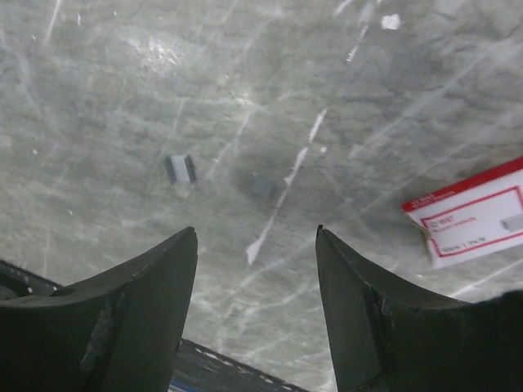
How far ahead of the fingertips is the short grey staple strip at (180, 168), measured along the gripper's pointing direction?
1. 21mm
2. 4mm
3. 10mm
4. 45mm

4. 45mm

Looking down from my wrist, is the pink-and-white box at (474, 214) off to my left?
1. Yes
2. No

2. No

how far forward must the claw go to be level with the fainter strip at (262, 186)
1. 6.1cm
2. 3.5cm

2. 3.5cm

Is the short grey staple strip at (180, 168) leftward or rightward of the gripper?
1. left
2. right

1. left

